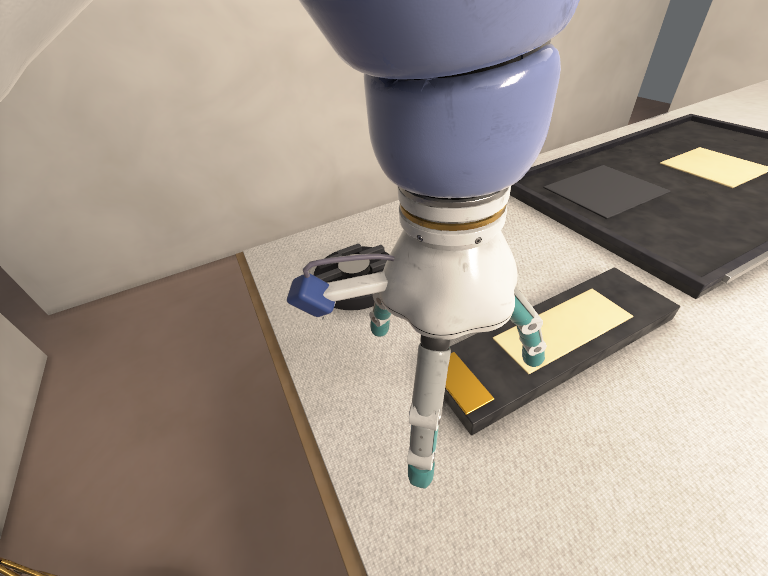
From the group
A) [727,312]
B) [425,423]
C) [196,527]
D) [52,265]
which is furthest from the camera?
[52,265]

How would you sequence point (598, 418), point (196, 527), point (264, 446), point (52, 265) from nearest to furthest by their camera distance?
point (598, 418)
point (196, 527)
point (264, 446)
point (52, 265)

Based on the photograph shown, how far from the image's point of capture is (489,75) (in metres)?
0.130

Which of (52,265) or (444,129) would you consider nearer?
(444,129)

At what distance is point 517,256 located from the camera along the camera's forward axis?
0.827 metres

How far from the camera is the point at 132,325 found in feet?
6.004

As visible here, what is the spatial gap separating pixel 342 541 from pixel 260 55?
196.1 centimetres

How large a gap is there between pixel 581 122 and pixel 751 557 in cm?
323.7

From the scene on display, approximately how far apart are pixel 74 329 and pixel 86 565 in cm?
118.8

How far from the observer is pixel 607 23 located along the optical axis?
2519mm

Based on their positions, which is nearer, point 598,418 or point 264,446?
point 598,418

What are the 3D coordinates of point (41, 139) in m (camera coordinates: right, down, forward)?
(-1.432, -0.621, 1.540)

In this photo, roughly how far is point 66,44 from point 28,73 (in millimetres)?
183

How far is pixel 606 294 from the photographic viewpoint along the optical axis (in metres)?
0.669

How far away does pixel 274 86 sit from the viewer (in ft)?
5.972

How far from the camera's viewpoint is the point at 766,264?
2.437 feet

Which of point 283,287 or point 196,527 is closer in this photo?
point 283,287

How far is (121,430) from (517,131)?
5.712 ft

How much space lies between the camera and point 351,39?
0.375 ft

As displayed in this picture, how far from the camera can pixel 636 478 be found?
46.9 cm

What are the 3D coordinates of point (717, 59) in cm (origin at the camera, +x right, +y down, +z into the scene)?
(222.6, -152.5, 245.9)

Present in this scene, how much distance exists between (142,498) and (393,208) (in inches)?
48.64

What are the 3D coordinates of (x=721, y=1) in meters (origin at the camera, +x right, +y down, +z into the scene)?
(2.146, -1.822, 2.342)
